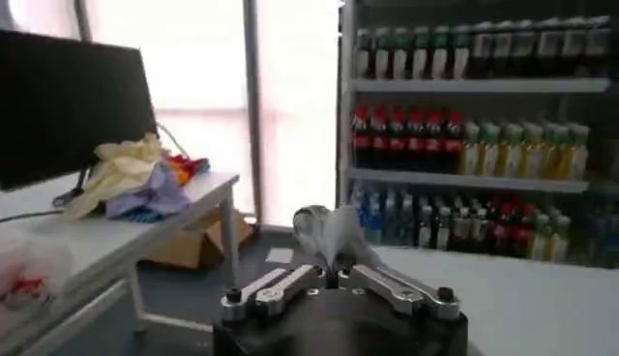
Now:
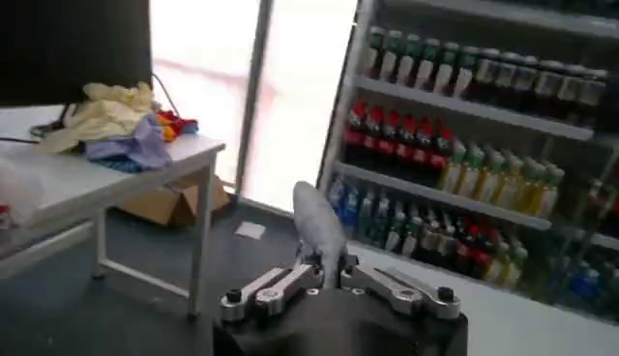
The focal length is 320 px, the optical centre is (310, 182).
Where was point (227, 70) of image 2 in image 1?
[226, 104]
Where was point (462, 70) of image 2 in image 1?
[458, 50]
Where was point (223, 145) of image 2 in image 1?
[237, 177]
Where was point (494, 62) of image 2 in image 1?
[488, 35]
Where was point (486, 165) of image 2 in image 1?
[505, 140]
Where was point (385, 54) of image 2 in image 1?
[376, 53]
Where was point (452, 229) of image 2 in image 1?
[483, 212]
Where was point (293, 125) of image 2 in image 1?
[300, 143]
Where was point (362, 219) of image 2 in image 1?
[388, 220]
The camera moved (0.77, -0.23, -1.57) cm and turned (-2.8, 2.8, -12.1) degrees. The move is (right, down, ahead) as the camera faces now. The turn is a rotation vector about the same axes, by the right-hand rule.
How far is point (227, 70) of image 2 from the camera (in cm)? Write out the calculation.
In image 1: (226, 104)
Lens distortion: small
With the camera's turn undone = (226, 104) rotated by (2.8, -2.8, 12.1) degrees = (228, 68)
Disparity in y = 68 − 70 = -2 px, too small to triangulate
Estimated depth ≈ 203.6 cm
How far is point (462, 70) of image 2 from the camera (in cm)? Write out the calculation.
In image 1: (458, 50)
Lens distortion: small
With the camera's turn undone = (458, 50) rotated by (2.8, -2.8, 12.1) degrees = (468, 67)
Disparity in x = 468 − 462 = 6 px, too small to triangulate
Estimated depth ≈ 120.0 cm
